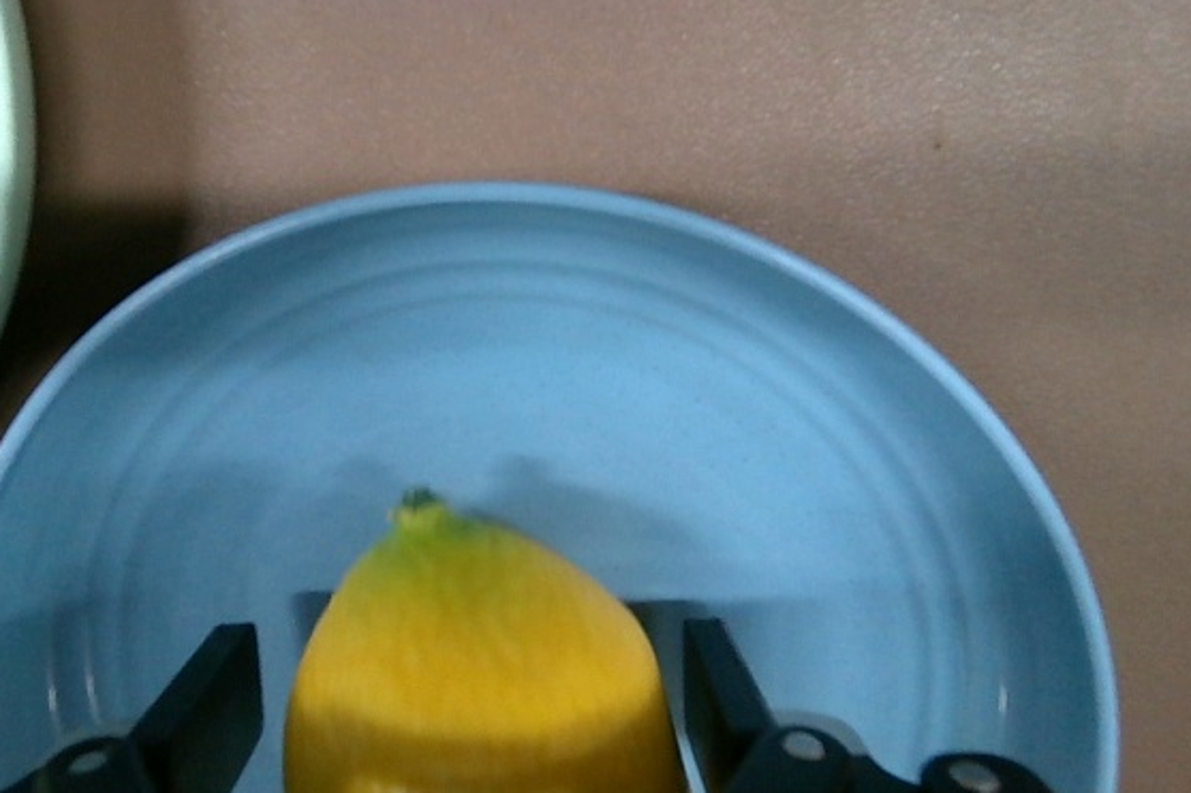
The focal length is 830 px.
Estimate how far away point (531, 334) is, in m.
0.141
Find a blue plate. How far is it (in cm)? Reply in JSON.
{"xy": [614, 372], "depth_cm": 14.2}
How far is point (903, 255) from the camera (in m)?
0.143
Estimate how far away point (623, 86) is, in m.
0.141
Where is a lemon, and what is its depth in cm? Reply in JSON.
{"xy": [475, 700], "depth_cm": 10.8}
